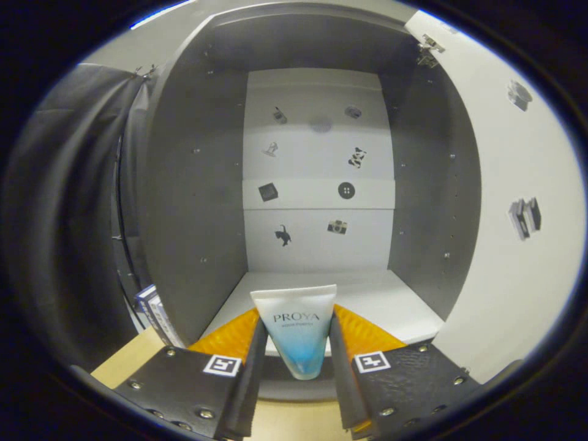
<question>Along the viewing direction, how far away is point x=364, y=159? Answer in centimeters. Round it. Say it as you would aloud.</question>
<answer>Forty-three centimetres.</answer>
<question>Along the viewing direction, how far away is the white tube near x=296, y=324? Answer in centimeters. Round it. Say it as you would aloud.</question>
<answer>Eleven centimetres.</answer>
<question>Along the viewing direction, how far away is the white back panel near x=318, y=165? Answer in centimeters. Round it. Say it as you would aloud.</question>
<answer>Forty-three centimetres.</answer>
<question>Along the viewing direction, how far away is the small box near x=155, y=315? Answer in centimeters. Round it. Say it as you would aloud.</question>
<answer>Thirty-eight centimetres.</answer>
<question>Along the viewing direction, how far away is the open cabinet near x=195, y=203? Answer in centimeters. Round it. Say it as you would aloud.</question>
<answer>Twenty-four centimetres.</answer>
